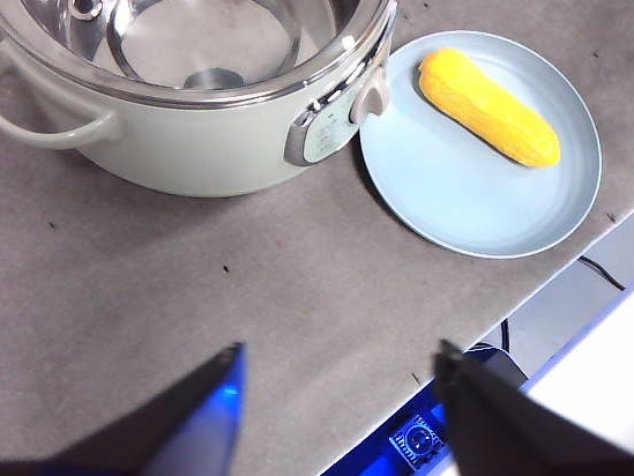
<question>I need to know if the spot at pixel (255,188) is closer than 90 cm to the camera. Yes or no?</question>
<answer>Yes</answer>
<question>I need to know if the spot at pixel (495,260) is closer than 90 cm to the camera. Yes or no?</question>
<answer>Yes</answer>
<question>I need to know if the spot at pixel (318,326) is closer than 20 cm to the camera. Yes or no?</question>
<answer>No</answer>
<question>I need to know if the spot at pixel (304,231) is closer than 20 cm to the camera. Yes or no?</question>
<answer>No</answer>
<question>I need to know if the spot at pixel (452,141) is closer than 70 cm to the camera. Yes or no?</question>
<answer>Yes</answer>
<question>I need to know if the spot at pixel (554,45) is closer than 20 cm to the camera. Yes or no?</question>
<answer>No</answer>
